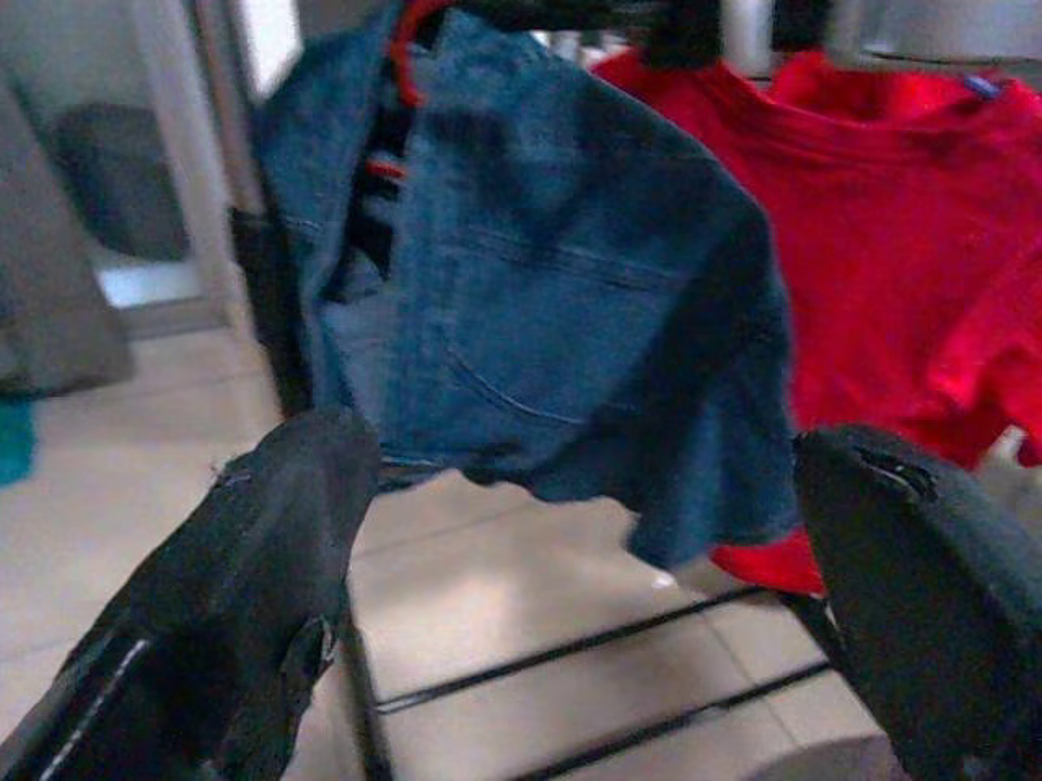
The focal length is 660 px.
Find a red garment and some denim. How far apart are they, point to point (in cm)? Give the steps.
Red garment: at (896, 183), depth ≈ 45.9 cm
Denim: at (570, 337), depth ≈ 40.2 cm
Offset in the image plane ≈ 25.7 cm
Depth offset = 45.9 - 40.2 = 5.7 cm
Straight-line distance = √(offset in the image plane² + depth offset²) = √(25.7² + 5.7²) = 26.3 cm
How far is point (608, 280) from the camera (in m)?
0.39
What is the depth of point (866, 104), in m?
0.53
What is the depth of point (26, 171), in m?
0.95
